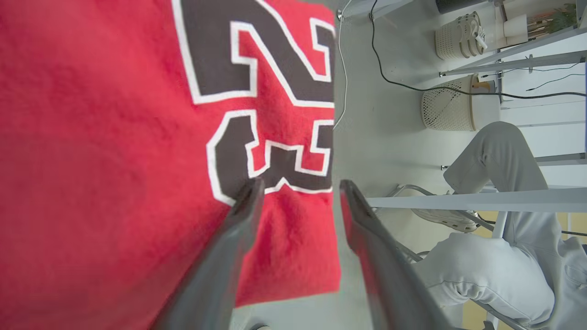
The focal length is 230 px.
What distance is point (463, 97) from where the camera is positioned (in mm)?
937

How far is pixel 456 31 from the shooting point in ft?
3.571
